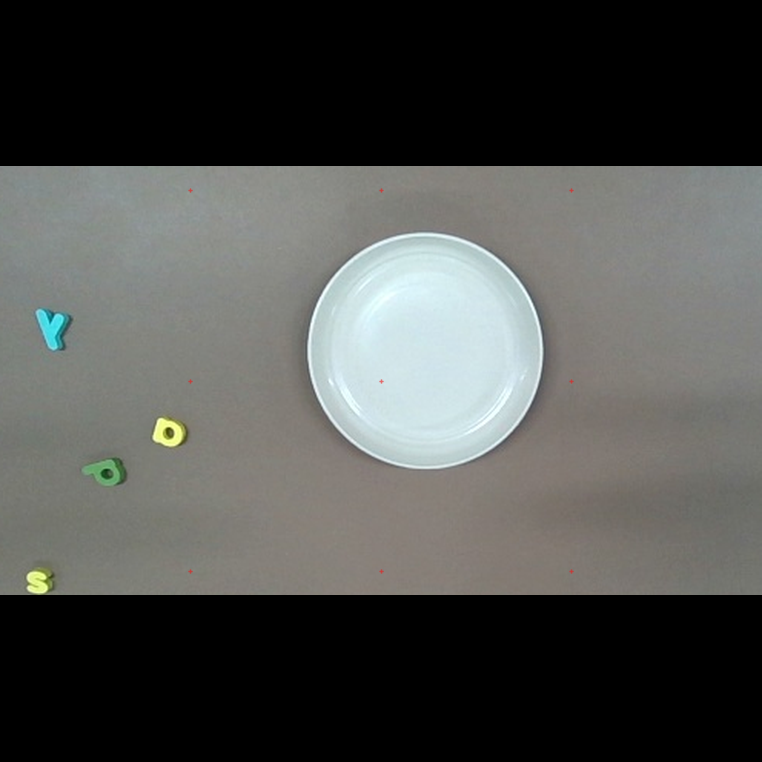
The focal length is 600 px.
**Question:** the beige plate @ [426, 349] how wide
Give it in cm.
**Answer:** 19.8 centimeters or so.

